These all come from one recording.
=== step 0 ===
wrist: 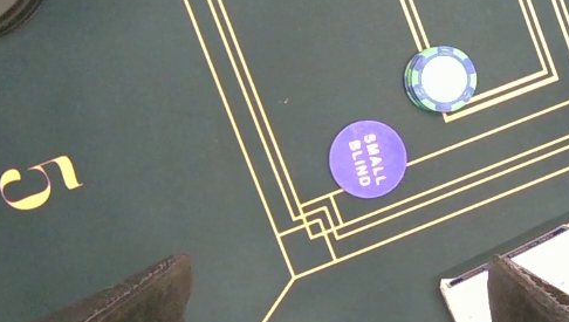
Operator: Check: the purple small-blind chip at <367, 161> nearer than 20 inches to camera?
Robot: yes
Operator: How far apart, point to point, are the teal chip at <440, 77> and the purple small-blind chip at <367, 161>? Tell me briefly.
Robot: Around 2.6 inches, point to point.
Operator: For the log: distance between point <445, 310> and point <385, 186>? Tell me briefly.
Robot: 3.4 inches
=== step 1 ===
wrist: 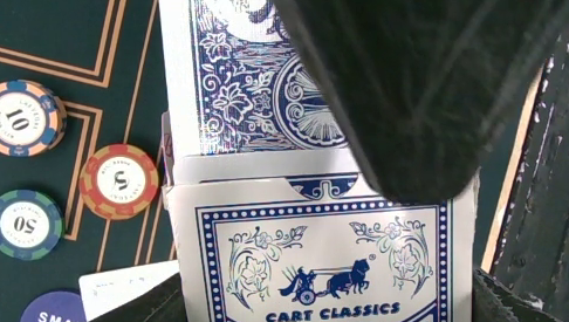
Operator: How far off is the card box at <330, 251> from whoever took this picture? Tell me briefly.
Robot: Maybe 4.2 inches.
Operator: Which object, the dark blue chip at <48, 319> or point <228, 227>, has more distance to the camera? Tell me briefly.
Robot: It's the dark blue chip at <48, 319>.
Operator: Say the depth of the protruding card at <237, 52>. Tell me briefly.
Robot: Estimated at 4.1 inches.
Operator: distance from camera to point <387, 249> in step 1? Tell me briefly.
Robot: That's 4.2 inches.
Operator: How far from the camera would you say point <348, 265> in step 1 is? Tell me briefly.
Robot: Depth: 4.2 inches.
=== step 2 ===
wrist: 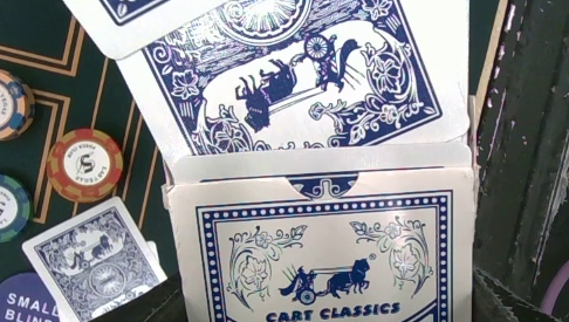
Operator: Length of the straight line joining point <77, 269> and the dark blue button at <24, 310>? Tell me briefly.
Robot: Close to 1.6 inches.
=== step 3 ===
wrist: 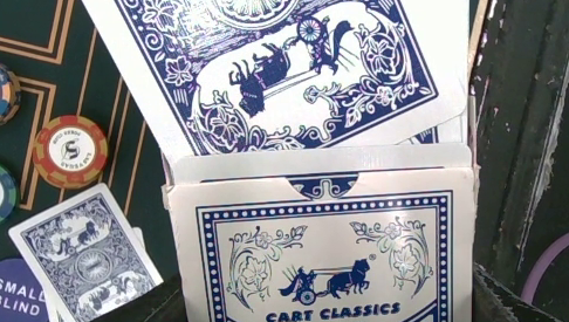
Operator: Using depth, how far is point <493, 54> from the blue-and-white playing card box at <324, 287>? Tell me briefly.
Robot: Estimated: 10.6 inches.
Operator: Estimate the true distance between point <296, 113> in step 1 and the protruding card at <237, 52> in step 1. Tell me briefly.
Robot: approx 0.7 inches
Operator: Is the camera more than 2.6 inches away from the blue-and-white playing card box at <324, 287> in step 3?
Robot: yes
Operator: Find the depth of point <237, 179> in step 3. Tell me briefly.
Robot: Somewhere near 4.2 inches.
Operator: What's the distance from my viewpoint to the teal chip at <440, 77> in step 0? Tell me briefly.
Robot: The depth is 11.6 inches.
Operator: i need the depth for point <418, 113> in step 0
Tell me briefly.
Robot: Point <418, 113> in step 0 sits about 12.0 inches away.
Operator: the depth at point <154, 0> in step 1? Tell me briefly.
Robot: The depth is 12.1 inches.
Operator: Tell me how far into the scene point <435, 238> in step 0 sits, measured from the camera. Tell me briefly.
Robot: The camera is 11.9 inches from point <435, 238> in step 0.
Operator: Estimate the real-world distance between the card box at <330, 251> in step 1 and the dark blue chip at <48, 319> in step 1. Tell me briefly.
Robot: It comes to 10.5 inches.
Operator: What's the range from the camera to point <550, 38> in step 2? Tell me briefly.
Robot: Around 12.4 inches.
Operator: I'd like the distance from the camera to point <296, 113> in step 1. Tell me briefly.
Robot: Somewhere near 4.1 inches.
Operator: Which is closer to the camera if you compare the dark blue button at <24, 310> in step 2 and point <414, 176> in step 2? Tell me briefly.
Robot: Point <414, 176> in step 2 is nearer the lens.
